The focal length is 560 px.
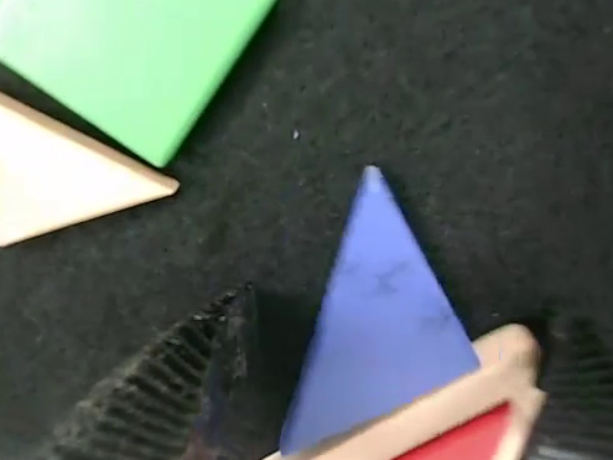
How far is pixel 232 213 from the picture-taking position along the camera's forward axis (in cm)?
10.9

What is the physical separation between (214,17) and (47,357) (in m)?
0.079

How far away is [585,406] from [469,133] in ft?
0.162

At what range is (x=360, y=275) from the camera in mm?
114

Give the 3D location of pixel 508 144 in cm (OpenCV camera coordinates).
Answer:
(3.7, -1.6, 10.5)

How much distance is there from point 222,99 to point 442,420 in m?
0.080

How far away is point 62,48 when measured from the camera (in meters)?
0.090

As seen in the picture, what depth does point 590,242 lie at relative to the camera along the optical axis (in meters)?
0.114

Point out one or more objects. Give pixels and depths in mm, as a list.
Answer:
- green square (126,45): 90 mm
- blue triangle (380,299): 115 mm
- pale triangle (27,169): 102 mm
- tray (401,425): 122 mm

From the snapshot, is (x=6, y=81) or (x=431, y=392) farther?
(x=431, y=392)

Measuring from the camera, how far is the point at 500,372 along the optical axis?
0.117 metres

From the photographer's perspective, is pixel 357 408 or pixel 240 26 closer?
pixel 240 26

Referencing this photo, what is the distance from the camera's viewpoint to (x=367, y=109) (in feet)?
0.335

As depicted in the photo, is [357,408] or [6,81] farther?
[357,408]

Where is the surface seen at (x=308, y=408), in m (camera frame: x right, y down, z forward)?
(0.001, 0.039, 0.124)

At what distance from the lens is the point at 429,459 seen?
0.405 feet

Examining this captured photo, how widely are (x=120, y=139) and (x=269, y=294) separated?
43 millimetres

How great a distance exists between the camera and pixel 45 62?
9.1cm
